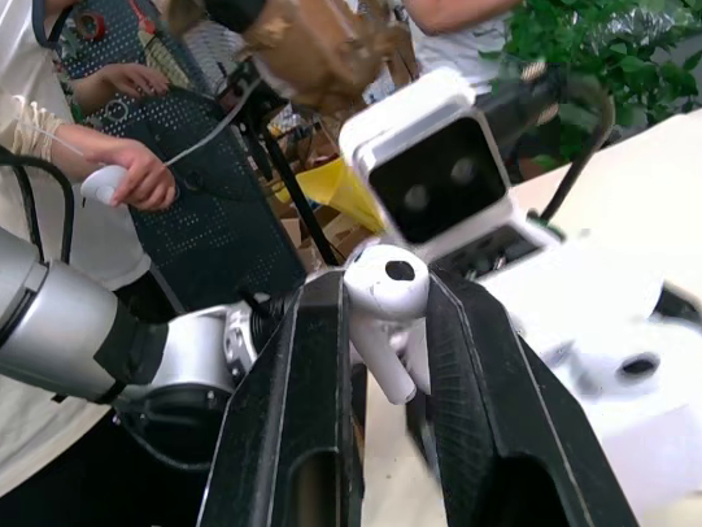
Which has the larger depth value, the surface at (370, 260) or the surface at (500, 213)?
Looks like the surface at (500, 213).
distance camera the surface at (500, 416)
About 2.4in from the camera.
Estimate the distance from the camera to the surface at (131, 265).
Roughly 35.1in from the viewpoint.
